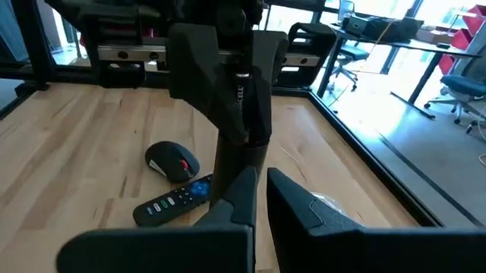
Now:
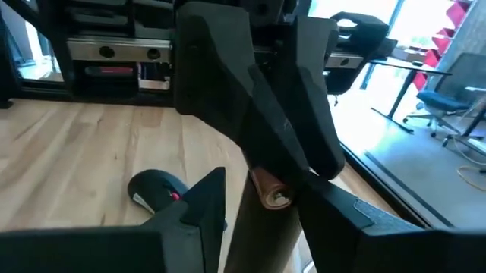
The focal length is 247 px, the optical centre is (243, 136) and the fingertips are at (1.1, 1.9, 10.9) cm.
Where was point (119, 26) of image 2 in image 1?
[131, 37]
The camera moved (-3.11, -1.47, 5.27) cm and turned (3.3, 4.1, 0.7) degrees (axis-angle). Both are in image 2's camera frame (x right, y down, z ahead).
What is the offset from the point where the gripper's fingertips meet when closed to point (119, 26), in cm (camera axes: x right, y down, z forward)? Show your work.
In image 1: (131, 37)
Lens distortion: too large to triangulate
Depth ~ 11.4 cm
Right of the camera = (x - centre x) * depth / focal length = (119 - 243) * 11.4 / 247 = -5.7 cm
Down from the camera = (y - centre y) * depth / focal length = (26 - 136) * 11.4 / 247 = -5.1 cm
From the fingertips = (right, down, depth) - fingertips = (-5.7, -5.1, 11.4) - (1.1, 1.9, 10.9) = (-6.8, -7.0, 0.5) cm
If I closed now, would that point be between the fingertips? no
